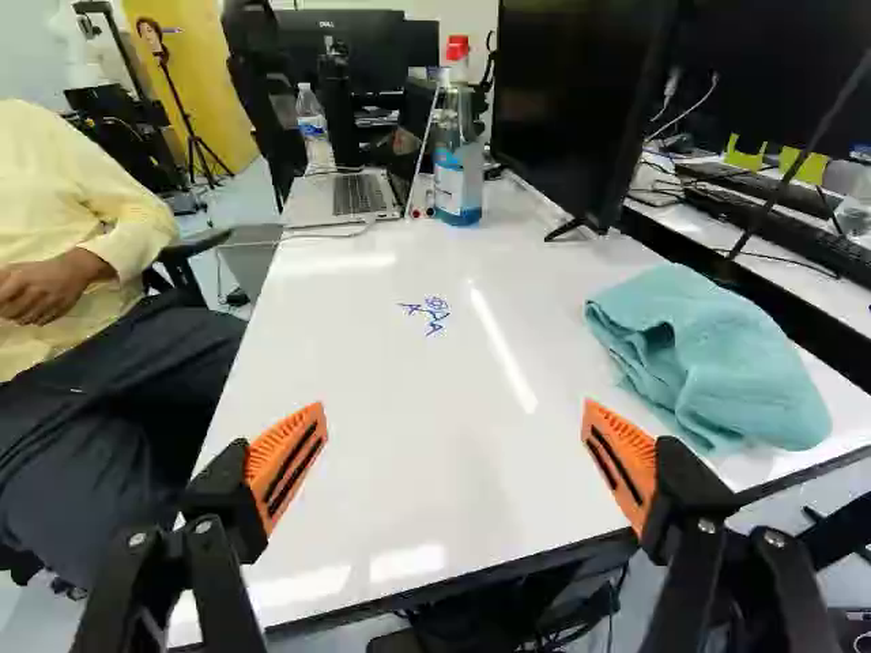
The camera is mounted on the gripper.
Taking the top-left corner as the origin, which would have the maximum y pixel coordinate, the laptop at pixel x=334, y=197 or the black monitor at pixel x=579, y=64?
The laptop
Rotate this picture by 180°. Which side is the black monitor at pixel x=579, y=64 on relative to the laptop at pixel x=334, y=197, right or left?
Left
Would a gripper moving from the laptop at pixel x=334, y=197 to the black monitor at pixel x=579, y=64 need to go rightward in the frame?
Yes
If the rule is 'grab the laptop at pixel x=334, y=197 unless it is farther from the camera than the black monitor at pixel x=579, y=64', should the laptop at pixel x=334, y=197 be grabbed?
No
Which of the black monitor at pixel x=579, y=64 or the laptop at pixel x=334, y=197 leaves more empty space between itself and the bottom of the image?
The black monitor
